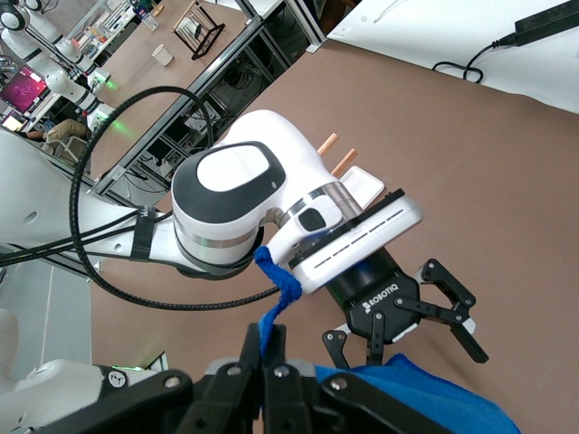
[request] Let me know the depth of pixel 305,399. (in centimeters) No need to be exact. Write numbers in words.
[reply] Eleven centimetres.
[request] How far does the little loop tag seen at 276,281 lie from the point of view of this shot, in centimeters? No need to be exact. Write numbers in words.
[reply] Fifteen centimetres.
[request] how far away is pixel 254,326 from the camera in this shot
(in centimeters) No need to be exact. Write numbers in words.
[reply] Sixteen centimetres.
